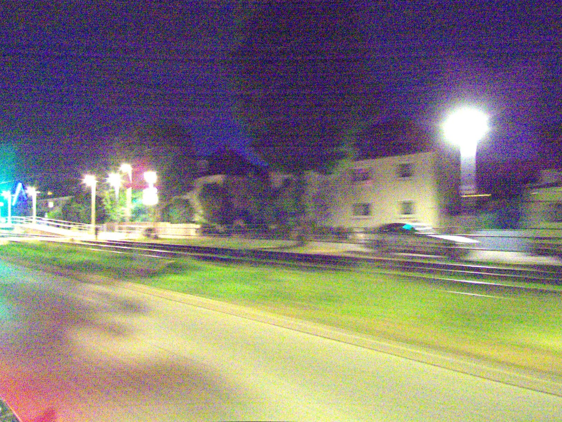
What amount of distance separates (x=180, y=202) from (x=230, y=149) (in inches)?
497

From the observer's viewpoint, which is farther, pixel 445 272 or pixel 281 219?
pixel 281 219

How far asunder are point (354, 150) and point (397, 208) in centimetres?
1333

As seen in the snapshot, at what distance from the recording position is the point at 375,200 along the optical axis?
29615 mm

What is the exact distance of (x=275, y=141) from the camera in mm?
21055

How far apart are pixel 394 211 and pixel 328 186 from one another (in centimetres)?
623

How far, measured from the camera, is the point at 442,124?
11.0 meters

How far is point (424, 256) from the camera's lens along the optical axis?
13553mm

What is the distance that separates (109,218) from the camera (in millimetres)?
41866

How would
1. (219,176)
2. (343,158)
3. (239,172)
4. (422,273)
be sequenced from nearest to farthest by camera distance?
(422,273) < (343,158) < (219,176) < (239,172)

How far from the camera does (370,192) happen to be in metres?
29.9

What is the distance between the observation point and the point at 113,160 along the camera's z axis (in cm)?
3536

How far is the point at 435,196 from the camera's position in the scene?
89.5 feet

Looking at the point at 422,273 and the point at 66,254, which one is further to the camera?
the point at 66,254

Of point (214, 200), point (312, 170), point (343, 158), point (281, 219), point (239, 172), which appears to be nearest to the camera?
point (343, 158)

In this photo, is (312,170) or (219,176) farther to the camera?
(219,176)

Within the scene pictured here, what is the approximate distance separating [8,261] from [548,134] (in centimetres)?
3297

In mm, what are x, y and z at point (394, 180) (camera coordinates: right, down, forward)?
(9052, -2367, 28796)

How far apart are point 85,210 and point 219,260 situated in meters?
39.6

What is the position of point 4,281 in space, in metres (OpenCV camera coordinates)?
(-6.43, 1.59, 7.72)

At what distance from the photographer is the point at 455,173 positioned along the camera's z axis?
3398cm

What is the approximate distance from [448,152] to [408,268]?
21.5 m

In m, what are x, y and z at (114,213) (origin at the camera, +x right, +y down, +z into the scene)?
(-21.02, 0.30, 42.81)
